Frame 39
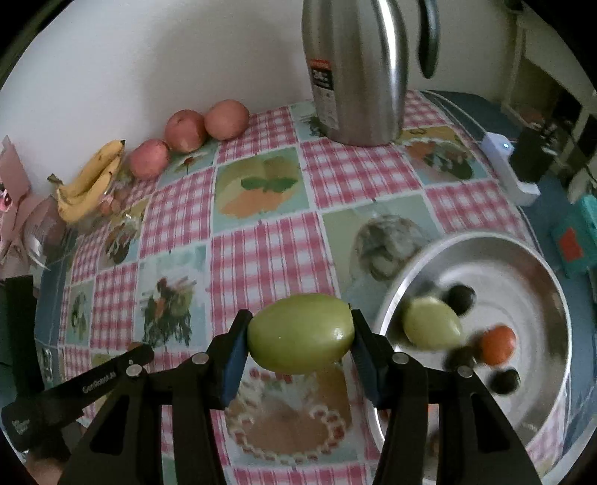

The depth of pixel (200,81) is 0.28 meters.
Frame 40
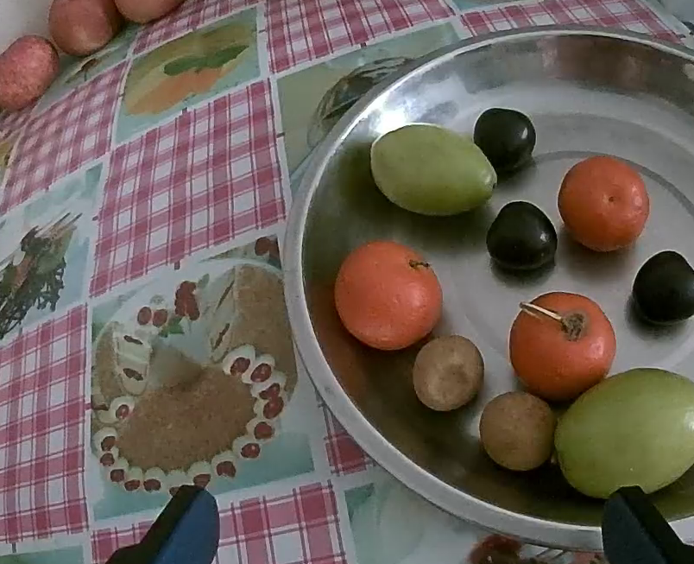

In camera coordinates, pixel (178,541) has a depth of 0.08 meters.
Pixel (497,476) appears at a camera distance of 0.16 meters.
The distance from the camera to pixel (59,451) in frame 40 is 0.23 meters.
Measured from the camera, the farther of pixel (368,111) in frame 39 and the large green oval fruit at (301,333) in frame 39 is pixel (368,111) in frame 39.
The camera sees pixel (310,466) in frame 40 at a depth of 0.19 meters.
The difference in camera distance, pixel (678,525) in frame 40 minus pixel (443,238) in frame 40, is -0.11 meters.
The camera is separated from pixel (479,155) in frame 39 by 0.23 meters.
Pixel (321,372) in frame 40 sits 0.18 meters from the camera.
